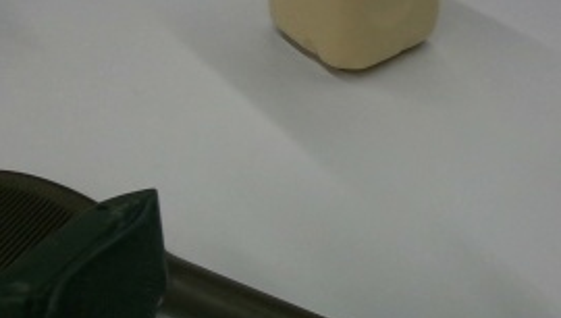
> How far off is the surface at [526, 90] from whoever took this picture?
23.7 centimeters
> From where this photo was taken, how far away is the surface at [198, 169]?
20.7 centimeters
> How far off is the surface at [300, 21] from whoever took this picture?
25.1 centimeters
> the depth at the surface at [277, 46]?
27.4 centimeters
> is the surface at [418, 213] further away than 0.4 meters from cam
Nope
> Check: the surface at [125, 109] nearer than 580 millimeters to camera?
Yep
